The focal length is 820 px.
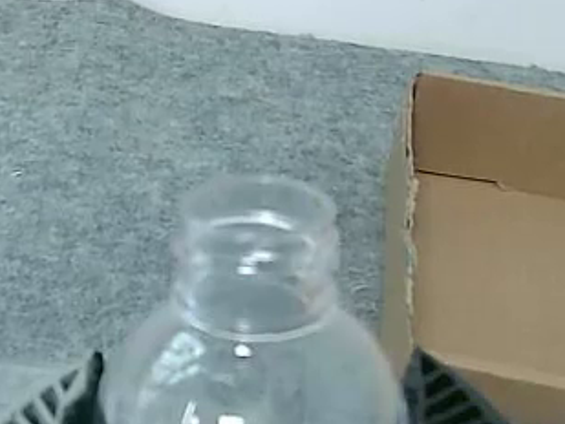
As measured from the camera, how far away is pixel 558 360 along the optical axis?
1.155 feet

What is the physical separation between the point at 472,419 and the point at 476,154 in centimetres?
32.8

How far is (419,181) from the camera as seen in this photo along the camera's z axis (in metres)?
0.429

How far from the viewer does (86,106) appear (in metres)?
0.424

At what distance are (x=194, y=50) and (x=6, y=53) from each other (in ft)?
0.345

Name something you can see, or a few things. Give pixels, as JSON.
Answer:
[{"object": "clear bottle", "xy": [258, 256]}]

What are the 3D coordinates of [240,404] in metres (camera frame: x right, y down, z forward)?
(-0.005, 0.025, 0.106)

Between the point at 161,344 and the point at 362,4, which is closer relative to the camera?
the point at 161,344

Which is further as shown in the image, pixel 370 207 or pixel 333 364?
pixel 370 207

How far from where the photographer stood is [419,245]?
15.51 inches

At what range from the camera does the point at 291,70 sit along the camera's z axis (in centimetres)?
47.6

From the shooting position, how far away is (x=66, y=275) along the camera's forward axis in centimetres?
33.8

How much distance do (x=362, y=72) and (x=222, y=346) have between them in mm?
394

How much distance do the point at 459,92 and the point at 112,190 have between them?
0.565 feet

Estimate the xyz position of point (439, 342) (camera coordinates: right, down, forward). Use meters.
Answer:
(0.065, 0.055, 0.350)

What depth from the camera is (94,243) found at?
35.4 cm

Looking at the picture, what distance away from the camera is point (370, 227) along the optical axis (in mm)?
389

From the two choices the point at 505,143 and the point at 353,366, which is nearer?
the point at 353,366
